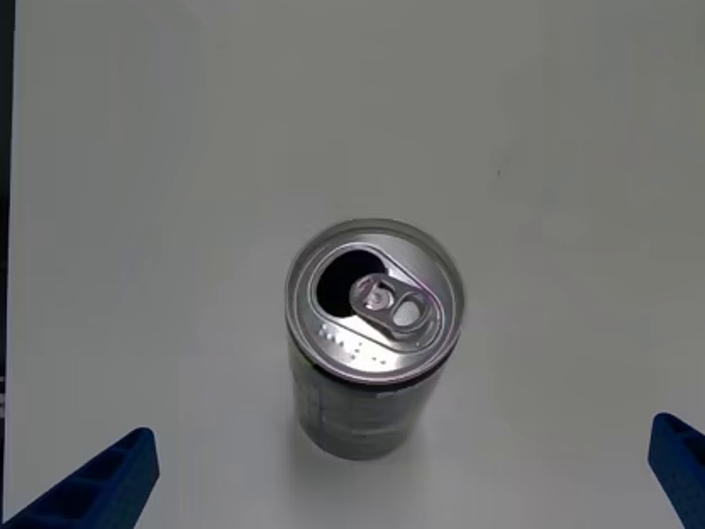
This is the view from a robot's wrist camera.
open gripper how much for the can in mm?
Approx. 48 millimetres.
